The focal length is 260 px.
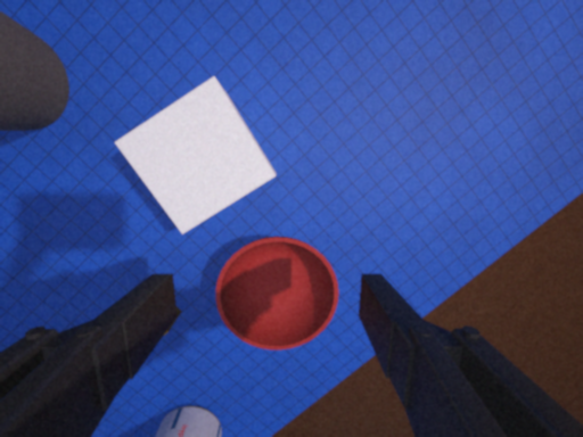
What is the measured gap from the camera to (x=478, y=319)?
4.359 ft

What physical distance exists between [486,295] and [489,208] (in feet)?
4.644

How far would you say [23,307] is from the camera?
20.4cm

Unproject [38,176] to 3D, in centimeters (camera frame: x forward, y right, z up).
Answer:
(18.4, -17.7, 2.9)

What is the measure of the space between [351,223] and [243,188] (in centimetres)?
9.2

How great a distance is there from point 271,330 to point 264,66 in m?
0.188

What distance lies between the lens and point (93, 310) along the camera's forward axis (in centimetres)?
20.7

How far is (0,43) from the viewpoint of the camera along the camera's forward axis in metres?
0.125

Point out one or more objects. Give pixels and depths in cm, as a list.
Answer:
- bowl [277, 293]: 20.8 cm
- box [197, 156]: 14.7 cm

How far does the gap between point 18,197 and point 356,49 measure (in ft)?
0.843

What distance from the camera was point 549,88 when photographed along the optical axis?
7.47 inches

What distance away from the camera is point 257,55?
17.5cm

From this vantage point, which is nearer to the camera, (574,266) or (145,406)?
(145,406)

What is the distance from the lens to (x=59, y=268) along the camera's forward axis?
0.199m

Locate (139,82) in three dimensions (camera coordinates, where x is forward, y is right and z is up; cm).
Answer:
(17.5, -10.1, 9.0)

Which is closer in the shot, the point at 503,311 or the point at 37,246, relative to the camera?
the point at 37,246

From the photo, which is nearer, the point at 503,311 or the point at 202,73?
the point at 202,73

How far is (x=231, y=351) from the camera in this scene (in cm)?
22.1
